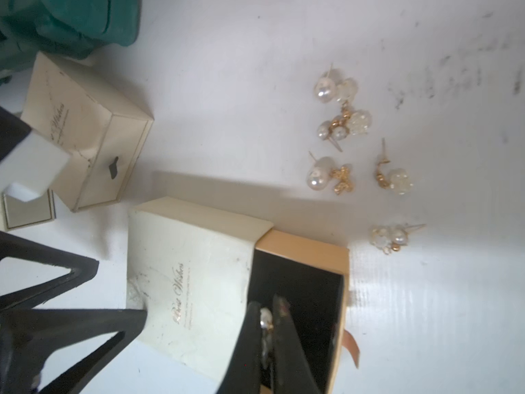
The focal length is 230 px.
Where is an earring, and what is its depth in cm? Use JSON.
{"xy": [388, 238], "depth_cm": 13.5}
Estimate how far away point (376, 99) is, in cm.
12.9
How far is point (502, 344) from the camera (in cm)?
12.3
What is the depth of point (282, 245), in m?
0.132
